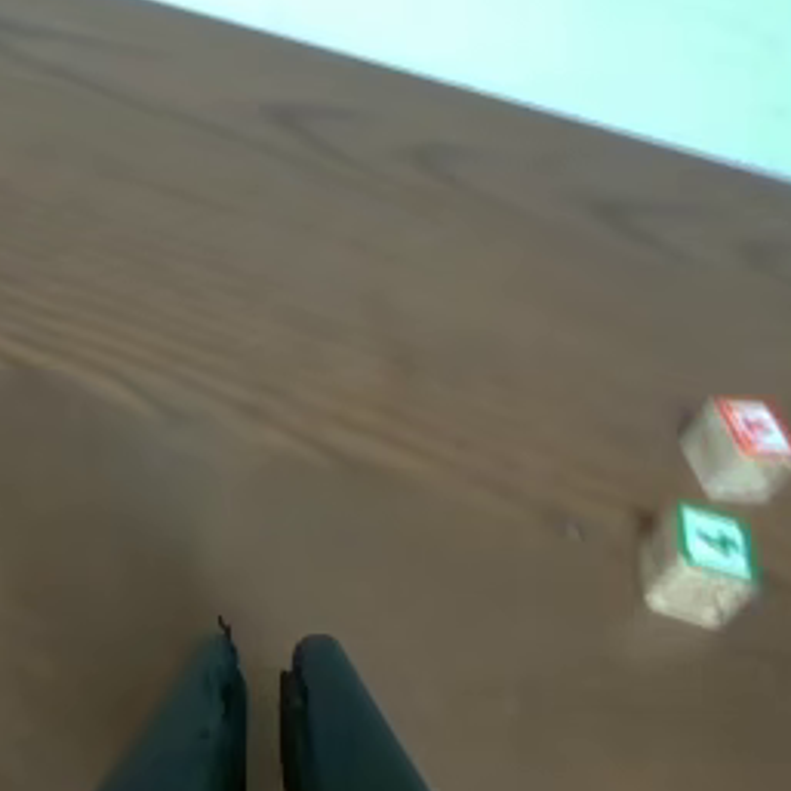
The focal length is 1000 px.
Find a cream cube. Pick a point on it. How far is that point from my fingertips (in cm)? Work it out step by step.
Where the fingertips would meet: pixel (257, 687), depth ~ 9.5 cm
Cream cube: pixel (740, 450), depth ~ 41.4 cm
Ahead = object depth - fingertip depth = 41.4 - 9.5 = 31.9 cm
Right of the fingertips ~ 19.7 cm
Down from the fingertips ~ 1.5 cm
Distance = sqrt(ahead**2 + right**2 + down**2) = sqrt(31.9**2 + 19.7**2 + 1.5**2) = 37.5 cm
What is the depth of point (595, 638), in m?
0.368
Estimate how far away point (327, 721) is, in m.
0.075
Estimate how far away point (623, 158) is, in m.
0.636
